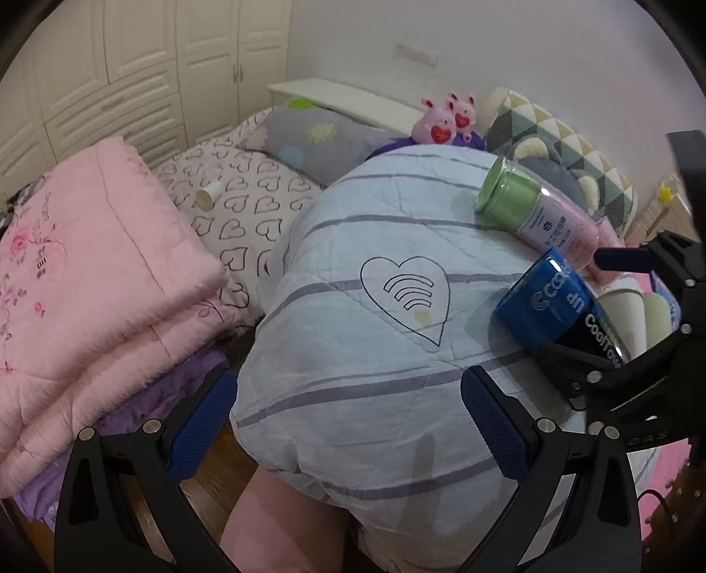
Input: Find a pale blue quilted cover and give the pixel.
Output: (353,273)
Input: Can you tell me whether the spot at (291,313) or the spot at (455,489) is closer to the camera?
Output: Going with the spot at (455,489).
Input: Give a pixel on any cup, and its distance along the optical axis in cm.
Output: (556,303), 12.8cm
